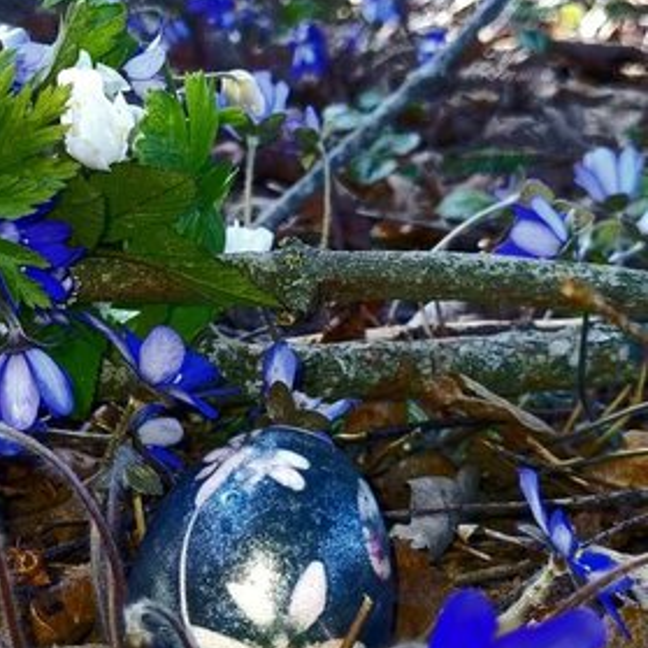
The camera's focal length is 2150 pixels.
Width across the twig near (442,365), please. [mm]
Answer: 12 mm
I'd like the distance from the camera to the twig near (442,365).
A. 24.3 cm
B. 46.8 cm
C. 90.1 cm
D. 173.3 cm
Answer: B
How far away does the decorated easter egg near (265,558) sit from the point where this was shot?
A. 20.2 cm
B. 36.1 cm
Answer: B
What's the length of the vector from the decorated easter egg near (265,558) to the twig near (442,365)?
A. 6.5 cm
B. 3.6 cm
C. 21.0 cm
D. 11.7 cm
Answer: D
